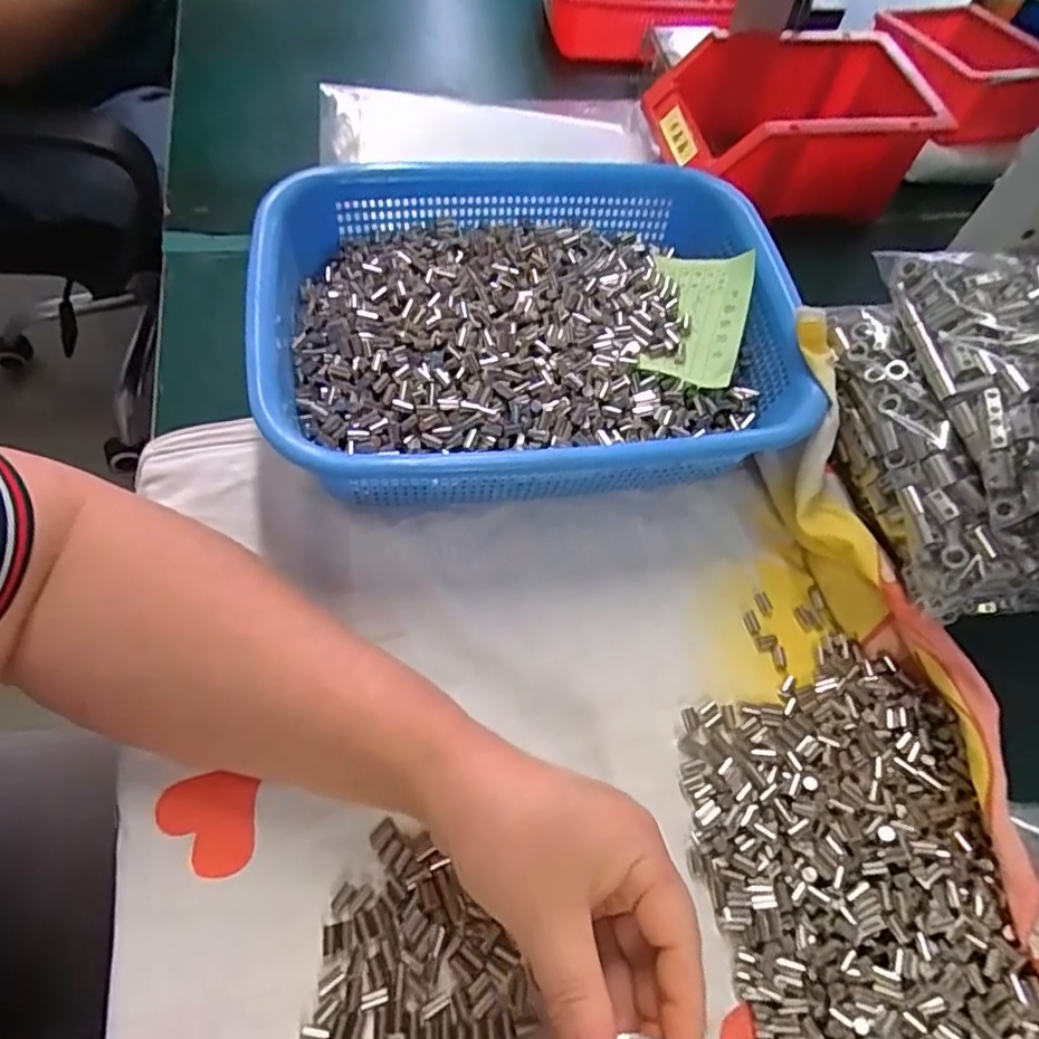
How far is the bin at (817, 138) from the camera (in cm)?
49.1
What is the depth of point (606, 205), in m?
0.343
